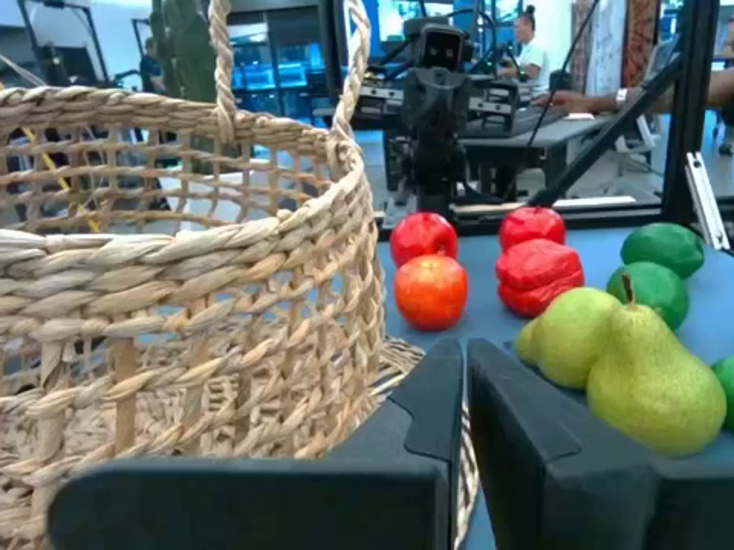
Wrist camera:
(1) The spot at pixel x=326, y=353 is how far from the camera? Roughly is fine. Don't use digits.
Solution: Twenty-two centimetres.
(2) Farther one, the spot at pixel x=589, y=443 or the spot at pixel x=87, y=116?
Solution: The spot at pixel x=87, y=116.
(3) How far off is the spot at pixel x=415, y=232 from whoever took this picture? Roughly is fine. Don't use digits.
Solution: Fifty-eight centimetres.
(4) What's the depth to the spot at pixel x=139, y=303? Roughly is fine. Don't use digits.
Solution: Sixteen centimetres.
(5) What depth does the camera see the spot at pixel x=418, y=280 at? Roughly is fine. Don't use digits.
Solution: Forty-seven centimetres.
(6) Find the depth of the spot at pixel x=511, y=472. Roughly is fine. Don't use digits.
Solution: Seven centimetres.
